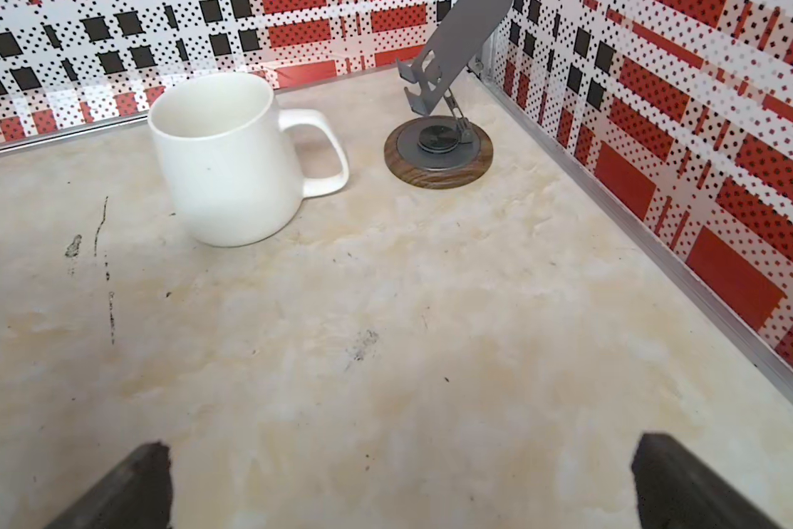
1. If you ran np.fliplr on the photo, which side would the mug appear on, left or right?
Right
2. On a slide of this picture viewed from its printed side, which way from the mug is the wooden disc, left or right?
Right
